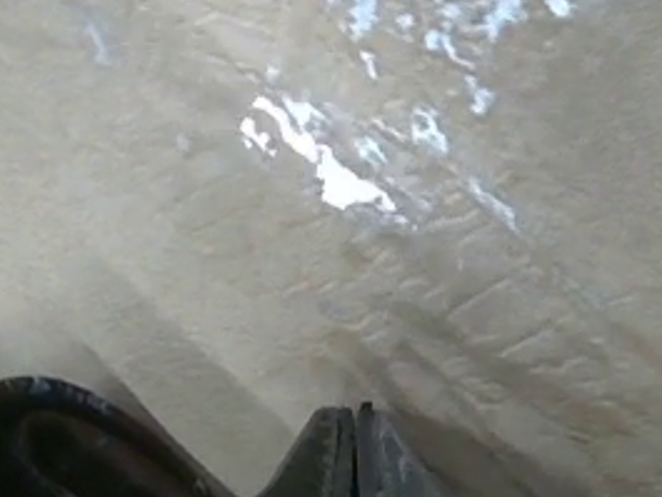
**Question:** Can you tell how far the point at (545, 418) is from the camera (millimeters)?
**Answer:** 139 mm

**Question:** What is the depth value of the point at (508, 393) (millimeters)?
**Answer:** 141 mm

**Question:** Can you estimate how far the point at (76, 221) is from the point at (583, 400) (millimeters)?
**Answer:** 90 mm

**Question:** Find the distance between the point at (358, 143) and the camera. I need it in millimeters.
**Answer:** 146 mm

